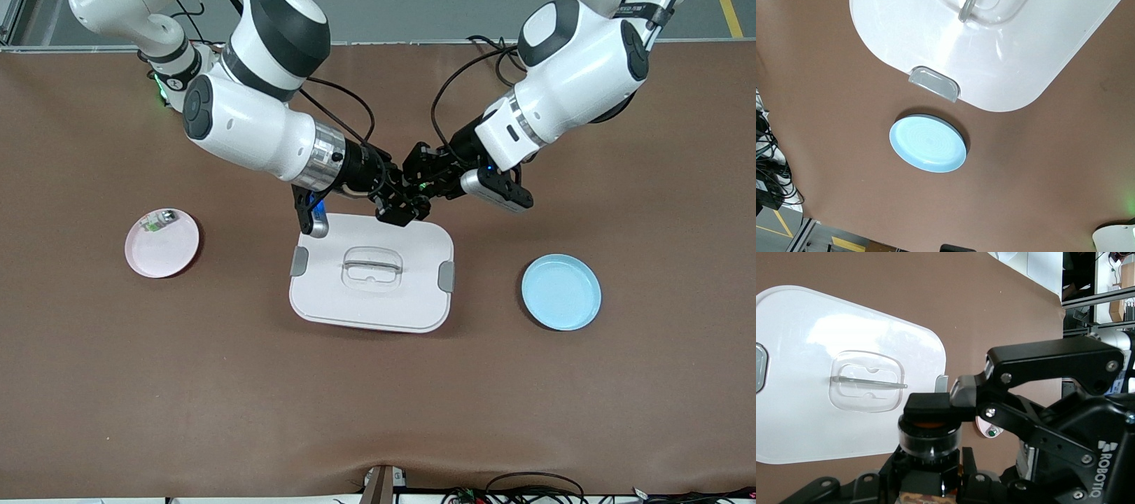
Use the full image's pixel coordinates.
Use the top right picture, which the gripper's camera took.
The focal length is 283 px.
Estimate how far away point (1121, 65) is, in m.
0.440
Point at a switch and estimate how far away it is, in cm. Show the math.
Position in the image: (934, 83)
Edges: (912, 71), (959, 94)
Span in the image = √((959 - 912)² + (94 - 71)²) = 52 px
Physical span ≈ 6.5 cm
Depth = focal length · physical span / span in the image = 283 · 6.5 / 52 = 35.4 cm
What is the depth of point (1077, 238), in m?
0.885
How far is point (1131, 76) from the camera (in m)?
0.451
